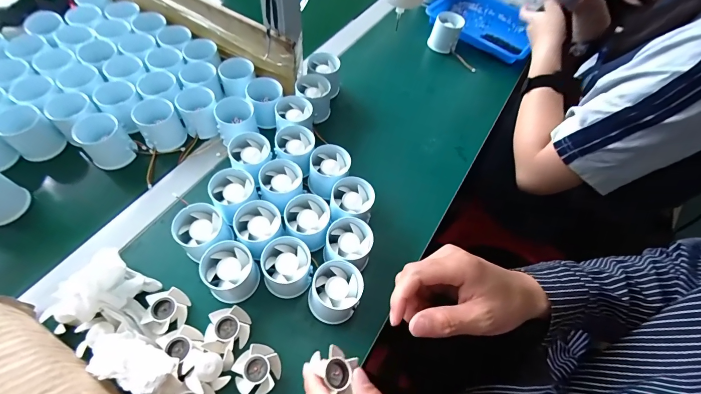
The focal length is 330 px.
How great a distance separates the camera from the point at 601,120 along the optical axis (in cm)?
44.3

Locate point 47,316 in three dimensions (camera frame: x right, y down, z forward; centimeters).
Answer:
(-30.4, 12.0, 32.1)

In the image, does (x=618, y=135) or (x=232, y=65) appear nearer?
(x=618, y=135)

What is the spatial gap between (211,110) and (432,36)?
1.449 feet

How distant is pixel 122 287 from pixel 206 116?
0.791 feet

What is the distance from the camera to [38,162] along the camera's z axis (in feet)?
1.448

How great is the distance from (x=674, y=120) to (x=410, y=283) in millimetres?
400

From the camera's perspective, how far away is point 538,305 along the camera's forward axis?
0.303 m

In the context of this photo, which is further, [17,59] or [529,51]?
[529,51]

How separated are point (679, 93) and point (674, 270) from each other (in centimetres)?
20.7

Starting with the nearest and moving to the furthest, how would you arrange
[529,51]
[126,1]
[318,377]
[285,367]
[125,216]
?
[318,377]
[285,367]
[125,216]
[126,1]
[529,51]

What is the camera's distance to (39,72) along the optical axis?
457 millimetres

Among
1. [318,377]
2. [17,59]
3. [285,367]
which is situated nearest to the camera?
[318,377]

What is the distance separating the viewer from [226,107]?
46.6 cm

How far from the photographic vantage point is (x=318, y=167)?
1.411ft

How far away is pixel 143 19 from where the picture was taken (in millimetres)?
539

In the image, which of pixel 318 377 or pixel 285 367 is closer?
pixel 318 377

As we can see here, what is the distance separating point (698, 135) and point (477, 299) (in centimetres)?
38.5

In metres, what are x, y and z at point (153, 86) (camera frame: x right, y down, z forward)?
(-0.299, -0.167, 0.489)

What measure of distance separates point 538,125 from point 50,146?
2.313 feet

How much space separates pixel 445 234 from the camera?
0.790 m

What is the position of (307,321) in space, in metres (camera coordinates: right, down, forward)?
(-0.047, 0.136, 0.357)

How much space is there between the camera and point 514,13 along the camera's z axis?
2.401 feet
